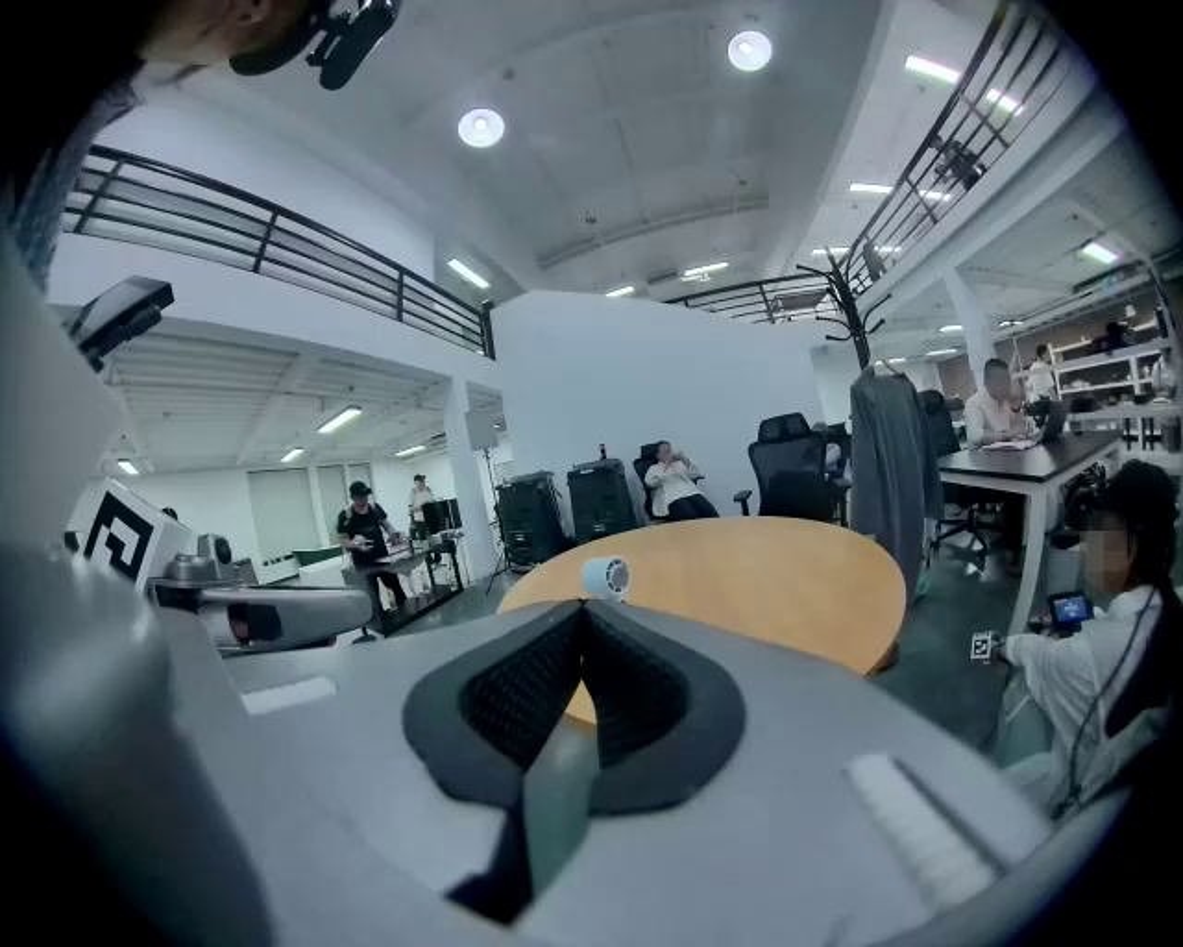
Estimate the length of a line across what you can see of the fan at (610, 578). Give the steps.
True size ≈ 6.0 cm
Edge pixels: (581, 578), (629, 578)
Size in the image = 629 - 581 = 48 px
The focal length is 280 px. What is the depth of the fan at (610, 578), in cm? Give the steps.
Depth = focal length × true size / size in the image = 280 × 6.0 / 48 = 35.0 cm
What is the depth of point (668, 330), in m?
2.52
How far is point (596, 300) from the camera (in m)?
2.72
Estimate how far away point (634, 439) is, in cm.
264.9
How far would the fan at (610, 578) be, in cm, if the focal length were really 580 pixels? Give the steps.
Depth = focal length × true size / size in the image = 580 × 6.0 / 48 = 72.5 cm
